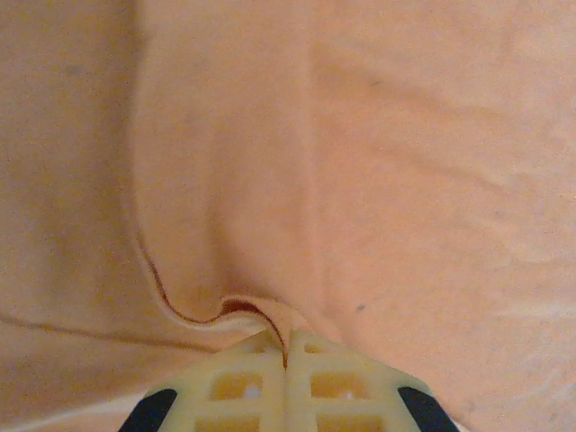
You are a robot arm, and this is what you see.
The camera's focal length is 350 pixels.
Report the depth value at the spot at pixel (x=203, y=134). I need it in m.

0.100 metres.

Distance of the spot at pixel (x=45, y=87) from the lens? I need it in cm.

8.5 centimetres.

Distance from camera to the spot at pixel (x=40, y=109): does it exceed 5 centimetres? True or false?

True.

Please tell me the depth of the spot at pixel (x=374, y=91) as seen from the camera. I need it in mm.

119 millimetres.

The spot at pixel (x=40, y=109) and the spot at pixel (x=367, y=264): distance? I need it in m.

0.117 metres.

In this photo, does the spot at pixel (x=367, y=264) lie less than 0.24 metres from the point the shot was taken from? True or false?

True.

